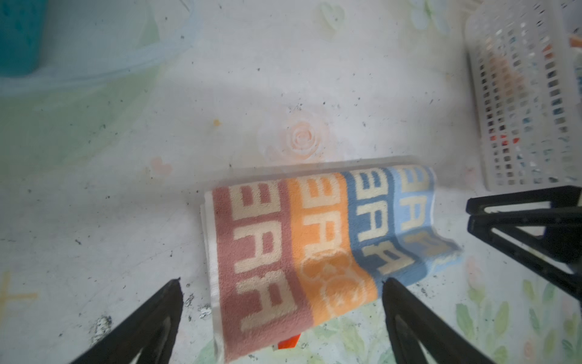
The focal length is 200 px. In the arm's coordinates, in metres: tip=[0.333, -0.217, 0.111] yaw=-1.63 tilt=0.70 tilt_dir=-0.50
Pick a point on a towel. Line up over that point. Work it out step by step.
Towel: at (308, 240)
Where the gripper would land: (248, 256)
Gap right in the picture ≈ 0.057 m
Gap up in the picture ≈ 0.008 m
Picture right, in the arm's axes = (cos(yaw), sin(yaw)) = (cos(-1.63), sin(-1.63)) = (-0.059, -0.998)
Picture up, in the arm's axes = (-sin(yaw), cos(yaw)) = (0.998, -0.059)
Move = gap right × picture right + gap up × picture up = 0.057 × (-0.059, -0.998) + 0.008 × (0.998, -0.059) = (0.005, -0.057) m
Goal = tip + move = (0.333, -0.217) + (0.005, -0.057) = (0.338, -0.274) m
Distance to move = √(0.005² + (-0.057)²) = 0.057 m
Lined up already (within 0.02 m)? 0.057 ≥ 0.02, so no
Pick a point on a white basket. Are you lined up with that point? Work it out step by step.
White basket: at (522, 66)
Where the gripper would land: (248, 256)
Gap right in the picture ≈ 0.342 m
Gap up in the picture ≈ 0.204 m
Picture right, in the arm's axes = (cos(yaw), sin(yaw)) = (cos(-1.63), sin(-1.63)) = (-0.059, -0.998)
Picture up, in the arm's axes = (-sin(yaw), cos(yaw)) = (0.998, -0.059)
Move = gap right × picture right + gap up × picture up = 0.342 × (-0.059, -0.998) + 0.204 × (0.998, -0.059) = (0.183, -0.353) m
Goal = tip + move = (0.333, -0.217) + (0.183, -0.353) = (0.516, -0.570) m
Distance to move = √(0.183² + (-0.353)²) = 0.398 m
Lined up (within 0.02 m)? 0.398 ≥ 0.02, so no
